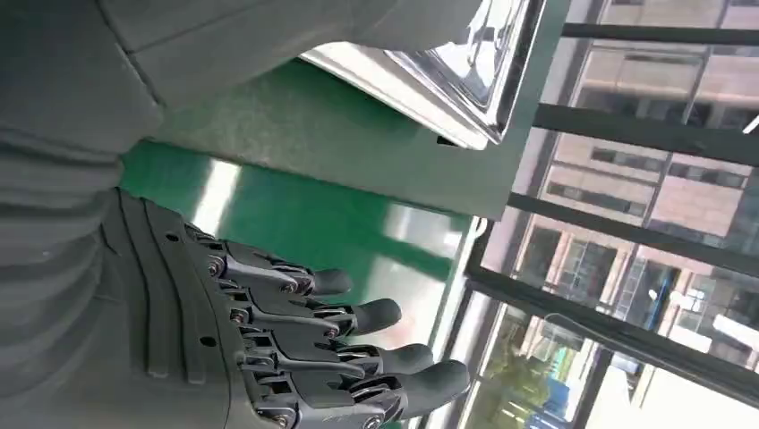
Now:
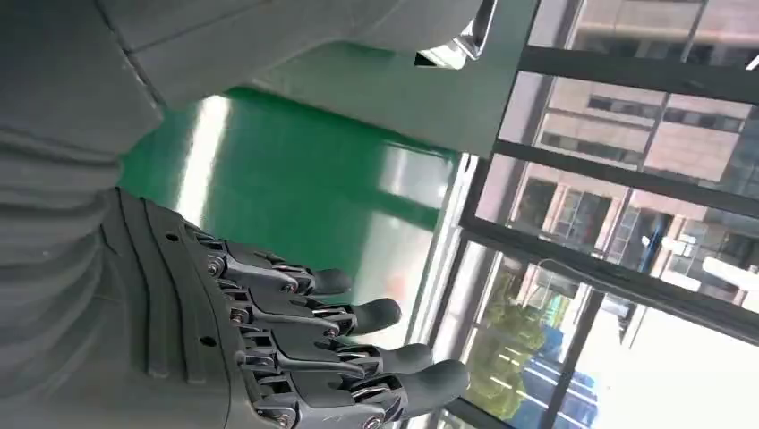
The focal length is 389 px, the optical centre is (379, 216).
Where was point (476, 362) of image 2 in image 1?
[479, 415]
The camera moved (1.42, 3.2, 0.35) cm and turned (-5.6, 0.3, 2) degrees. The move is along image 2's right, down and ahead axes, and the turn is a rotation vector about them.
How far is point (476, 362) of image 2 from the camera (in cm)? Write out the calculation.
In image 1: (479, 415)
Lens distortion: small
Without the rotation = (479, 415) rotated by (5.6, -0.3, -2) degrees = (479, 366)
Disparity in y = 366 - 362 = 4 px, too small to triangulate
Estimated depth ≈ 238.9 cm
